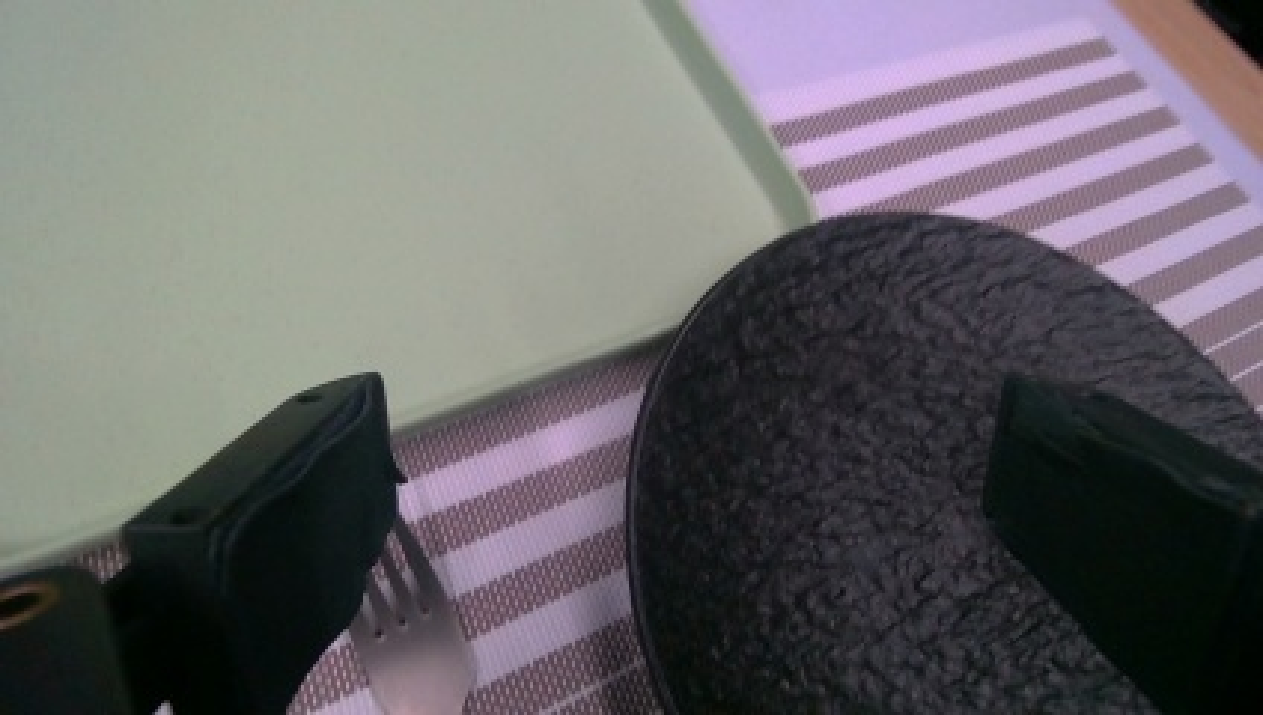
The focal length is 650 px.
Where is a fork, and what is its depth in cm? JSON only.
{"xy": [406, 627], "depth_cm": 16.2}
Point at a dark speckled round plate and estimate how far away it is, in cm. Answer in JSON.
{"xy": [835, 597], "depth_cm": 17.4}
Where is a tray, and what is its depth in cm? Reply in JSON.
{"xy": [433, 192], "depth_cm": 21.6}
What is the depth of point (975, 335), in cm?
21.2
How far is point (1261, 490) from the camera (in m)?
0.060
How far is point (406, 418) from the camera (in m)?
0.176
